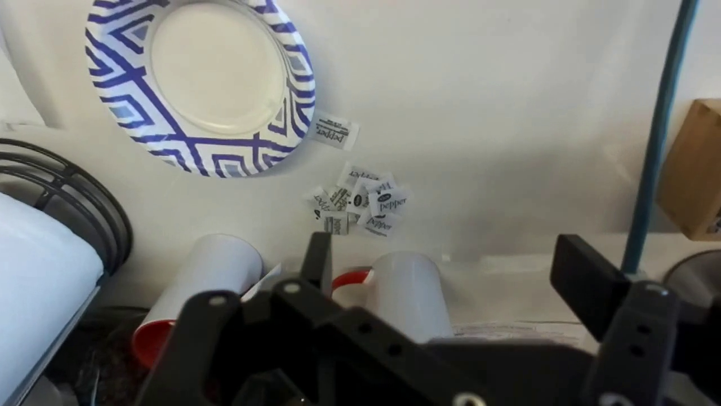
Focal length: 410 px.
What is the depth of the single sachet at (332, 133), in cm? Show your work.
Real span ≈ 2.4 cm
Endpoints: (328, 145), (338, 118)
Span in the image = √((338 - 328)² + (145 - 118)²) = 29 px
Depth = focal length × real span / span in the image = 410 × 2.4 / 29 = 33.9 cm
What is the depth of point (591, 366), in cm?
7.7
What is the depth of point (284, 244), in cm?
41.2
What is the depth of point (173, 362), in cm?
8.6
